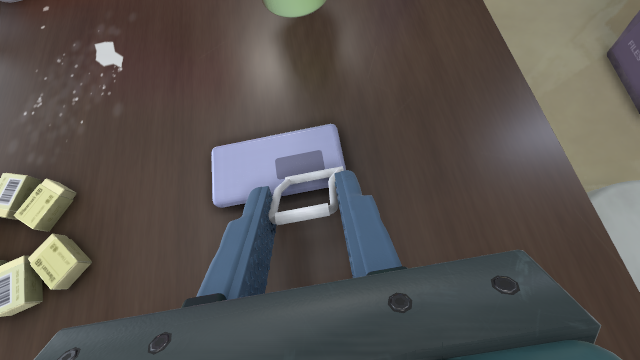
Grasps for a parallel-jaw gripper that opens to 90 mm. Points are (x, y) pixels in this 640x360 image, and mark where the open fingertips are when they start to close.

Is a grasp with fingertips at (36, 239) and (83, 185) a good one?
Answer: Yes

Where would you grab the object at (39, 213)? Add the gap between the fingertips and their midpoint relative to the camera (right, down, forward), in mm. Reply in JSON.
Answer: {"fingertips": [[35, 240], [65, 173]], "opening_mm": 49, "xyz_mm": [-191, 18, 199]}

